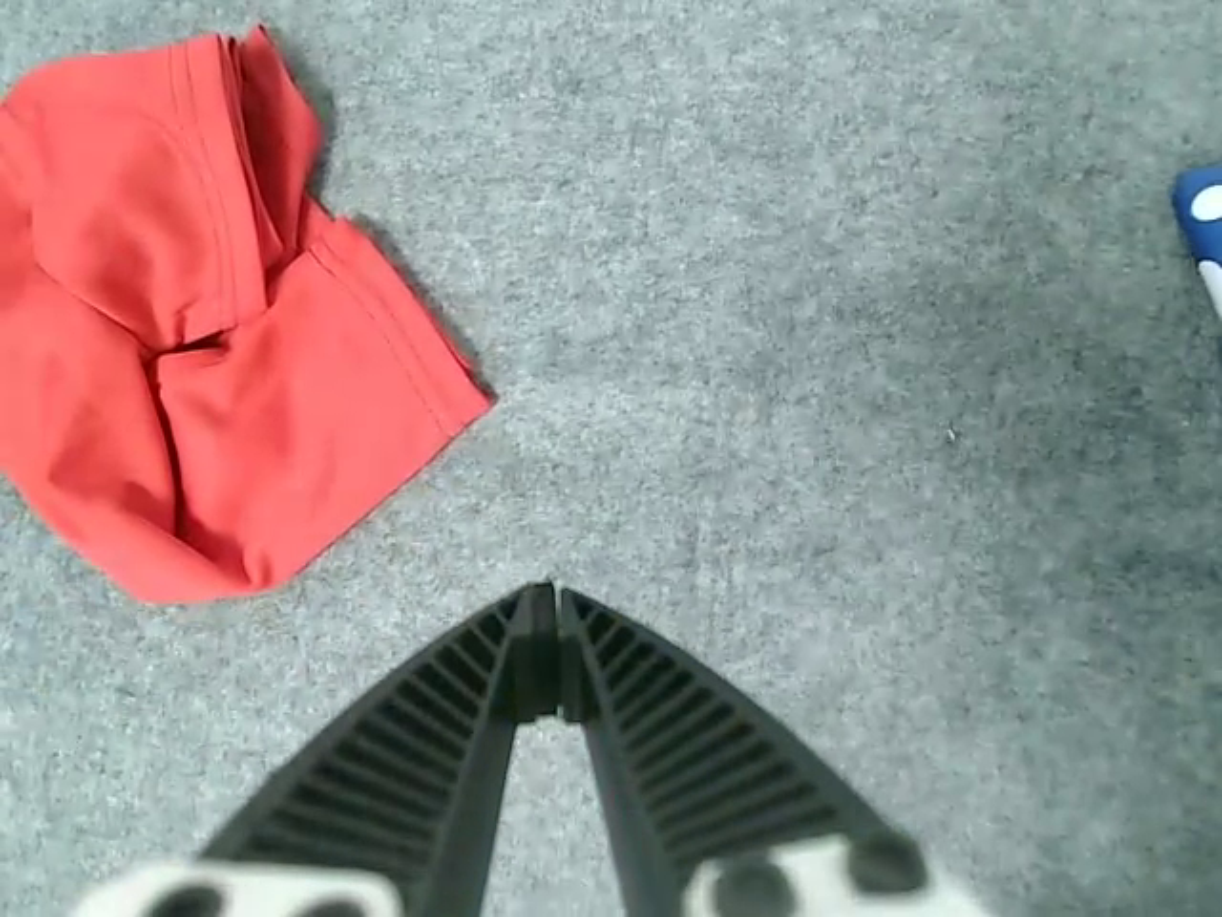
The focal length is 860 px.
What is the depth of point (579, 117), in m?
0.312
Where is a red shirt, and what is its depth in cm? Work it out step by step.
Pixel: (212, 325)
Opposite edges: (27, 76), (318, 554)
Size in the image = √((318 − 27)² + (554 − 76)²) = 560 px
Physical size ≈ 19.7 cm
Distance = focal length × physical size ÷ size in the image = 860 × 19.7 ÷ 560 = 30.3 cm
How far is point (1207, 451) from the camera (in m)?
0.265
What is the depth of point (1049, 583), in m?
0.272
